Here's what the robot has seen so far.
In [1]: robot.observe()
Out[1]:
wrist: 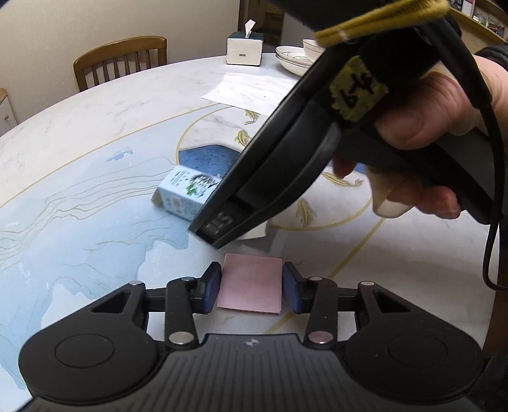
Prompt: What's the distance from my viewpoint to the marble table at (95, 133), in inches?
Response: By my estimate, the marble table at (95, 133) is 11.2 inches from the camera.

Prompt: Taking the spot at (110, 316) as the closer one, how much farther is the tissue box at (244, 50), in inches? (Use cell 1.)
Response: Taking the spot at (110, 316) as the reference, the tissue box at (244, 50) is farther away by 16.6 inches.

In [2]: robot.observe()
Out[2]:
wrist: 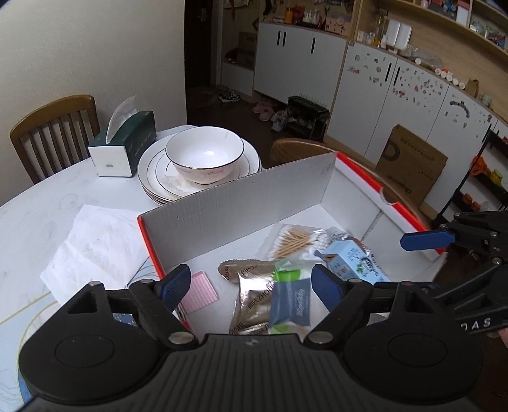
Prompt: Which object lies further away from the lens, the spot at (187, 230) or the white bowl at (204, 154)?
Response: Given the spot at (187, 230) and the white bowl at (204, 154), the farther one from the lens is the white bowl at (204, 154).

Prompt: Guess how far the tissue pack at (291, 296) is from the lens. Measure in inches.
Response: In this image, the depth of the tissue pack at (291, 296) is roughly 8.0 inches.

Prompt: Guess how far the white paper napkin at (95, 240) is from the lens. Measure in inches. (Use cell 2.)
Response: The camera's distance to the white paper napkin at (95, 240) comes out to 12.0 inches.

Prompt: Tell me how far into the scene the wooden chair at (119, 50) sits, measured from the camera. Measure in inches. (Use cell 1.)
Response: From where the picture was taken, the wooden chair at (119, 50) is about 30.5 inches away.

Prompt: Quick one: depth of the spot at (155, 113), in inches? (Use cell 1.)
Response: From the lens, the spot at (155, 113) is about 12.6 inches away.

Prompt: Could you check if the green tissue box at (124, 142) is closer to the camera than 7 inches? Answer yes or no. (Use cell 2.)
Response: no

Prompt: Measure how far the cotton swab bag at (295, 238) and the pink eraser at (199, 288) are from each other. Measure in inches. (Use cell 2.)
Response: Measured point to point, the cotton swab bag at (295, 238) and the pink eraser at (199, 288) are 5.3 inches apart.

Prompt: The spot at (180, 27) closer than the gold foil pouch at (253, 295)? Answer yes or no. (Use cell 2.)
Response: no

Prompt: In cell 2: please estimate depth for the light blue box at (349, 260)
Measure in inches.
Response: Measured from the camera, the light blue box at (349, 260) is 9.1 inches away.

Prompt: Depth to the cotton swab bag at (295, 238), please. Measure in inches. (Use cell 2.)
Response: The estimated depth of the cotton swab bag at (295, 238) from the camera is 11.9 inches.

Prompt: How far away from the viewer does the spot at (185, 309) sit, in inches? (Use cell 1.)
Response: The camera sees the spot at (185, 309) at a depth of 3.0 inches.

